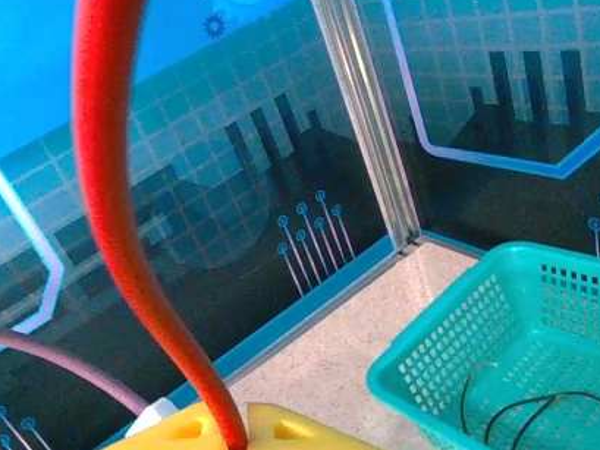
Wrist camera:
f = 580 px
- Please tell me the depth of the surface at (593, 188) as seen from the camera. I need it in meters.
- 0.670 meters.
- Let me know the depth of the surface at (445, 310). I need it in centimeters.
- 63.3 centimeters.
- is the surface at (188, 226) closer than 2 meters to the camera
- Yes.
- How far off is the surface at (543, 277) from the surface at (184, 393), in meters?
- 0.495 meters.
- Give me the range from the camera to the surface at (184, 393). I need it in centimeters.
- 81.5 centimeters.
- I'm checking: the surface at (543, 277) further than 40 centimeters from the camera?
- Yes.
